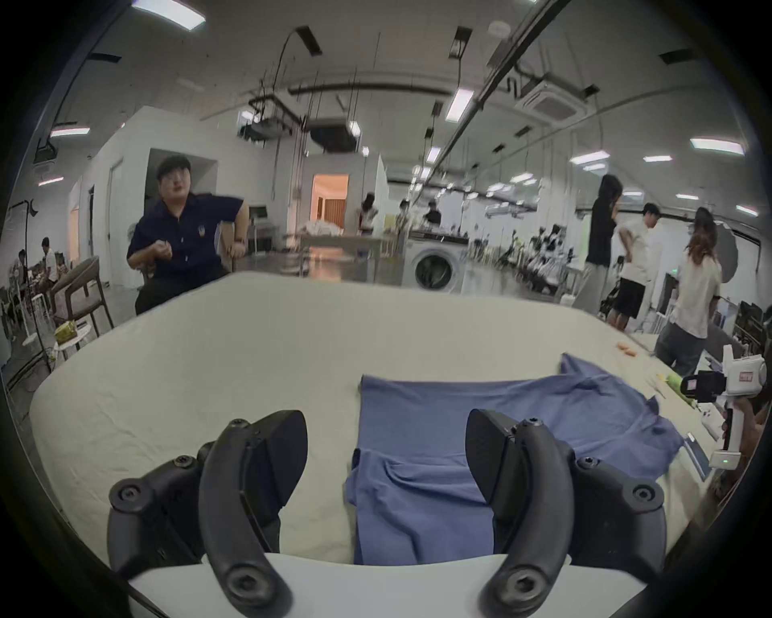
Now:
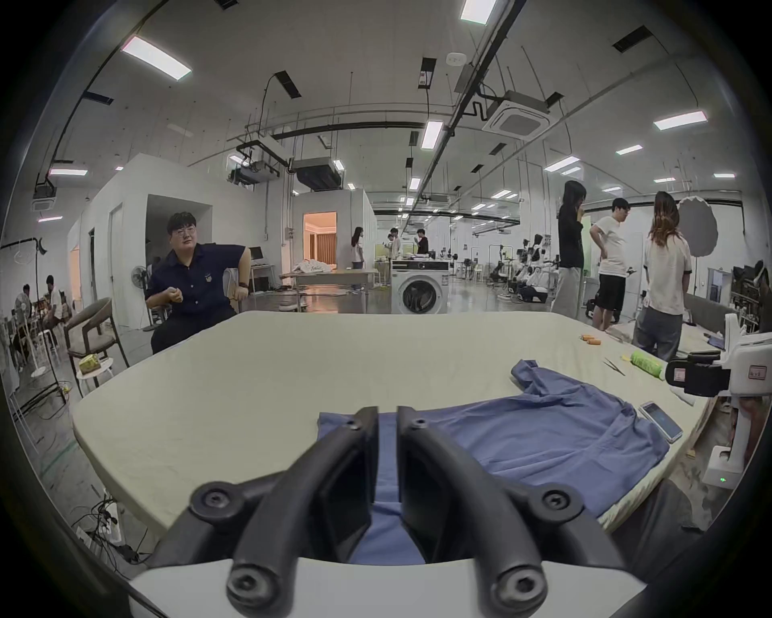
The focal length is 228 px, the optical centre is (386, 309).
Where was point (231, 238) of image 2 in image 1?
[232, 192]
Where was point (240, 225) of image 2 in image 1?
[246, 182]
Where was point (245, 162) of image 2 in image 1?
[256, 118]
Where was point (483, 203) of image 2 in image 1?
[501, 185]
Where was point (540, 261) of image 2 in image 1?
[555, 252]
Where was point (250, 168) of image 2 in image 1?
[262, 124]
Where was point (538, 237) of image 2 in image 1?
[556, 227]
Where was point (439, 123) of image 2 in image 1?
[469, 94]
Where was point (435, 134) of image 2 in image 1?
[463, 105]
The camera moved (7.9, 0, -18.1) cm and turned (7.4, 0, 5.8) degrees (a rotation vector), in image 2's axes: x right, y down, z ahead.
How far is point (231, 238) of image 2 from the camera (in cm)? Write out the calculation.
In image 1: (232, 192)
Lens distortion: too large to triangulate
Estimated depth ≈ 487.6 cm
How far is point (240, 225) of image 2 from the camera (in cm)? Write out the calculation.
In image 1: (246, 182)
Lens distortion: too large to triangulate
Estimated depth ≈ 514.3 cm
